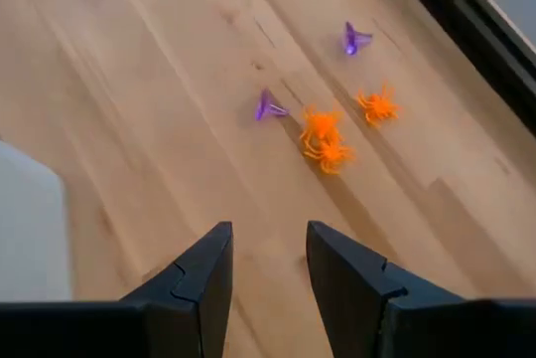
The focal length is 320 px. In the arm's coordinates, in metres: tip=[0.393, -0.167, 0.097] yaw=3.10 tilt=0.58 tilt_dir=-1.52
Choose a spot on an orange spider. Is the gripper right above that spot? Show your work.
Orange spider: pixel (322, 120)
Where the gripper would land: (269, 242)
Gap right in the image ~ 0.038 m
Gap up in the image ~ 0.083 m
Image right, in the arm's axes = (cos(yaw), sin(yaw)) = (cos(3.10), sin(3.10)) = (-0.999, 0.042)
Image up, in the arm's axes = (-sin(yaw), cos(yaw)) = (-0.042, -0.999)
Move = gap right * image right + gap up * image up = 0.038 * (-0.999, 0.042) + 0.083 * (-0.042, -0.999) = (-0.041, -0.081) m
Goal = tip + move = (0.393, -0.167) + (-0.041, -0.081) = (0.352, -0.248) m
Length of the move = sqrt((-0.041)**2 + (-0.081)**2) = 0.091 m
Lined up (within 0.02 m)? 0.091 >= 0.02, so no
